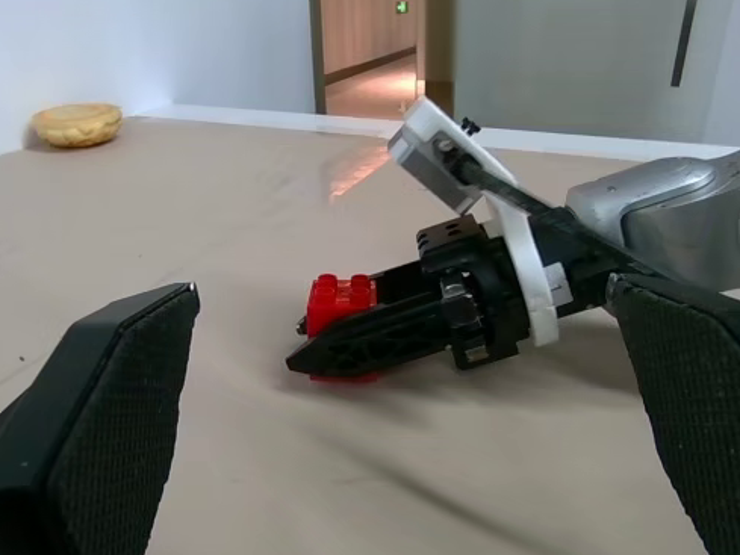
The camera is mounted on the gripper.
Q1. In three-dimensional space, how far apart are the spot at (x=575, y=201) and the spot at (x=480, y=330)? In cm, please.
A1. Roughly 7.0 centimeters.

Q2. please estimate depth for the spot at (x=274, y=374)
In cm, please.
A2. 28.9 centimeters, roughly.

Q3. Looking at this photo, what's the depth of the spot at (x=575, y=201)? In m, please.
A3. About 0.258 meters.

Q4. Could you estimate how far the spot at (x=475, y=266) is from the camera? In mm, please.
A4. 249 millimeters, roughly.

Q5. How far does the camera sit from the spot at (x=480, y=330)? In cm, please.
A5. Roughly 24.5 centimeters.

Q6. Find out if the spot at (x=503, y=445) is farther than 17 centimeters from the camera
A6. Yes

